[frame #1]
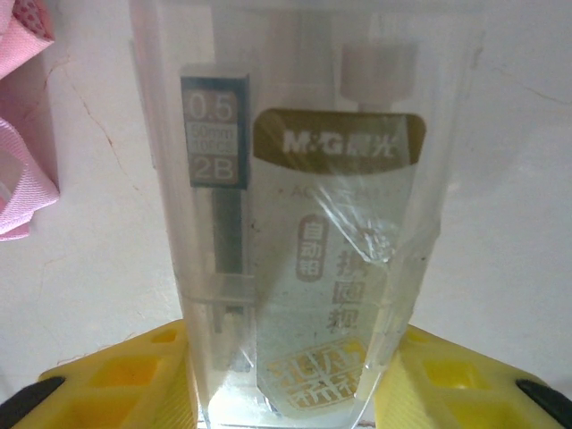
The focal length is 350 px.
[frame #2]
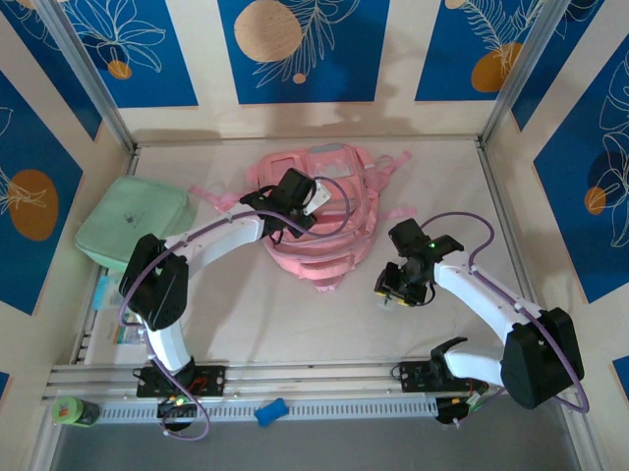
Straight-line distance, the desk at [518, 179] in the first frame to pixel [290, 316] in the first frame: 0.097 m.
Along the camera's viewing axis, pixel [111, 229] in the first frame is 0.177 m out.
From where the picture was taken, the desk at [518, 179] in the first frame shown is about 0.117 m away.
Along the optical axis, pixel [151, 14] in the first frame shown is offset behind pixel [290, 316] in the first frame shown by 0.052 m.
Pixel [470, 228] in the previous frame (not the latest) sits 0.128 m from the camera.
